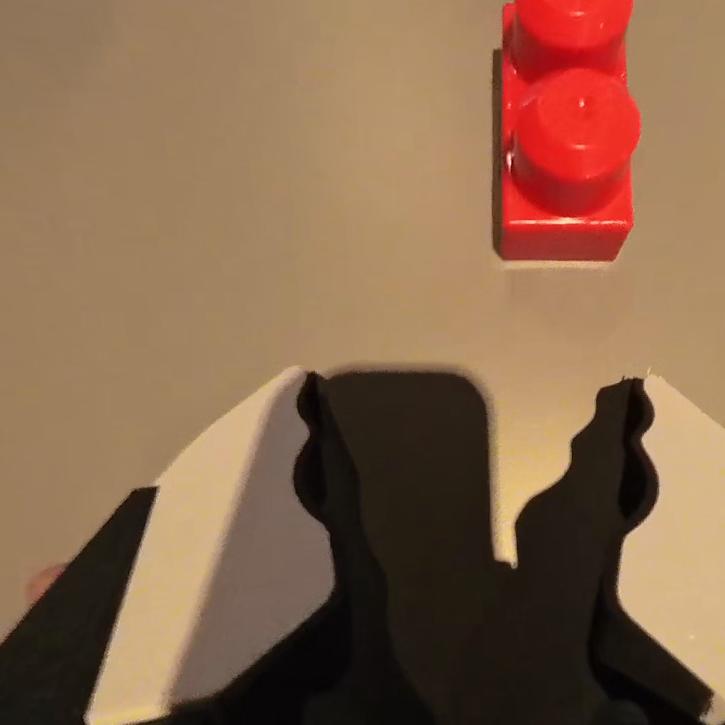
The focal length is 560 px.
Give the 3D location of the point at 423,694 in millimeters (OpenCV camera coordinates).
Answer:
(15, 79, 127)

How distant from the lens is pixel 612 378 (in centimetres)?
13.7

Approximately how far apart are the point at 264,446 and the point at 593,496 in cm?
8.1

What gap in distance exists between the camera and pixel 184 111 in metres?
0.183

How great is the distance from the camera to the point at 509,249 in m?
0.144

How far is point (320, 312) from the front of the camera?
158 millimetres

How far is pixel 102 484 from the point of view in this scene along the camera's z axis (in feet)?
0.518

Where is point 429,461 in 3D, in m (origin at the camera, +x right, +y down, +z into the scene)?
(0.018, 0.026, 0.141)

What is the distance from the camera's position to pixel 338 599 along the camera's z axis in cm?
7.2

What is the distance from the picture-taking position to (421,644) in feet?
0.426

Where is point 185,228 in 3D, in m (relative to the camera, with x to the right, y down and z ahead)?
(-0.046, -0.036, 0.173)

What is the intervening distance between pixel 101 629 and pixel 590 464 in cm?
10.7

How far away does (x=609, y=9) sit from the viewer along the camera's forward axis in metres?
0.122

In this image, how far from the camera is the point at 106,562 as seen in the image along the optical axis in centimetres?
8.2
